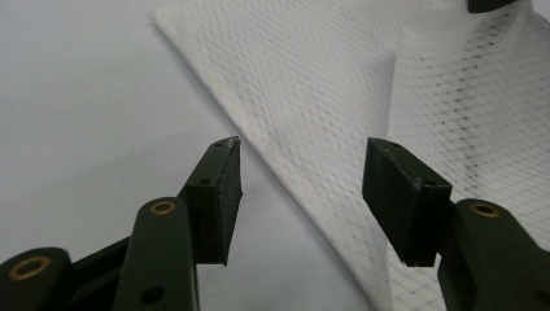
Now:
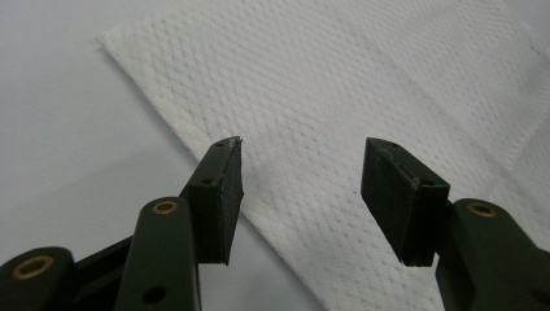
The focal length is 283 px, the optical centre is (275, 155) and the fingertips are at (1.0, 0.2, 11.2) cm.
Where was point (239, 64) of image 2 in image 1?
[265, 46]
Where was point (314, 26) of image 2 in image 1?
[330, 22]
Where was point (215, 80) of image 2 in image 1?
[246, 56]
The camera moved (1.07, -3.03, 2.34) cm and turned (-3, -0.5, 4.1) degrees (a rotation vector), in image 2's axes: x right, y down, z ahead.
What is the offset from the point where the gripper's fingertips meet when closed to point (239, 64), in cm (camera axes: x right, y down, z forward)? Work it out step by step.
Same point in image 1: (265, 46)
Lens distortion: small
Without the rotation = (265, 46) rotated by (3, 0.5, -4.1) degrees = (259, 30)
Disparity in y = 30 - 64 = -34 px
Pixels from centre = 30 - 155 = -125 px
Depth = (focal length · move down - pixels from centre · move ahead) / disparity = (283 · (-3.03) - (-125) · 2.34) / (-34) = (-857.49 - (-292.5)) / (-34) = -564.99 / (-34) = 16.6 cm
Right of the camera = (x - centre x) · depth / focal length = (239 - 275) · 16.6 / 283 = -2.1 cm
Down from the camera = (y - centre y) · depth / focal length = (64 - 155) · 16.6 / 283 = -5.3 cm
From the fingertips = (right, down, depth) - fingertips = (-2.1, -5.3, 16.6) - (1.0, 0.2, 11.2) = (-3.1, -5.5, 5.4) cm
Would the fingertips close on that exact spot? no
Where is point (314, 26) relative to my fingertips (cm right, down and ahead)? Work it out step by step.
Same point in image 1: (330, 22)
Lens distortion: small
Without the rotation = (330, 22) rotated by (3, 0.5, -4.1) degrees = (324, -1)
Disparity in y = -1 - 26 = -27 px
Pixels from centre = -1 - 155 = -156 px
Depth = (focal length · move down - pixels from centre · move ahead) / disparity = (283 · (-3.03) - (-156) · 2.34) / (-27) = (-857.49 - (-365.04)) / (-27) = -492.45 / (-27) = 18.2 cm
Right of the camera = (x - centre x) · depth / focal length = (314 - 275) · 18.2 / 283 = 2.5 cm
Down from the camera = (y - centre y) · depth / focal length = (26 - 155) · 18.2 / 283 = -8.3 cm
From the fingertips = (right, down, depth) - fingertips = (2.5, -8.3, 18.2) - (1.0, 0.2, 11.2) = (1.5, -8.5, 7.0) cm
Would the fingertips close on that exact spot? no
